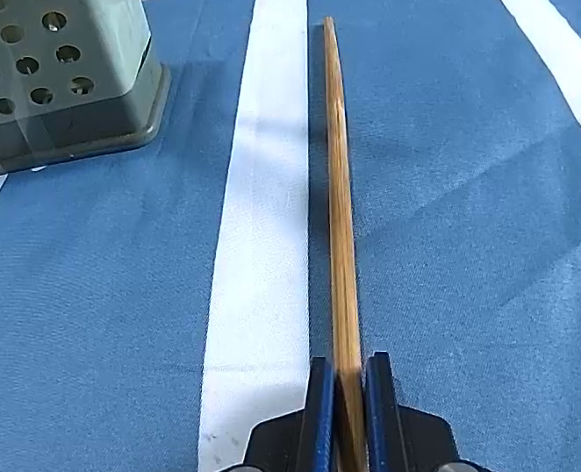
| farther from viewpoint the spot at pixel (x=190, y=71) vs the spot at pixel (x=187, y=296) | spot at pixel (x=190, y=71) |
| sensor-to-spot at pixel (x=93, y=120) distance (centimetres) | 19.6 |
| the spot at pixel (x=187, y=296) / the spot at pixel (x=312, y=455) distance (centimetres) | 7.7 |
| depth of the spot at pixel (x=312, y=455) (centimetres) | 8.6 |
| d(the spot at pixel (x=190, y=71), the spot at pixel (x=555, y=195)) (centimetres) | 16.2 |
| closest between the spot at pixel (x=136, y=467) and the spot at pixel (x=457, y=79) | spot at pixel (x=136, y=467) |
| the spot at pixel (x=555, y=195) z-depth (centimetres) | 15.6 |
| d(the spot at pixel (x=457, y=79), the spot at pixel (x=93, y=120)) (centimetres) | 14.4 |
